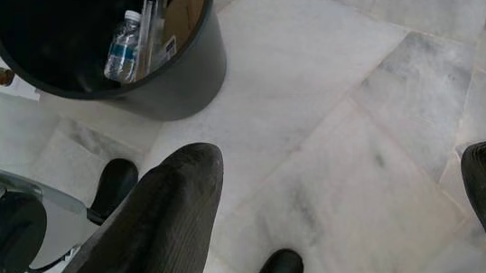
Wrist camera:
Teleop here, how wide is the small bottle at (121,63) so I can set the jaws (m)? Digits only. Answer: 0.045
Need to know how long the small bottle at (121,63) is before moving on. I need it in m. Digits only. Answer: 0.130
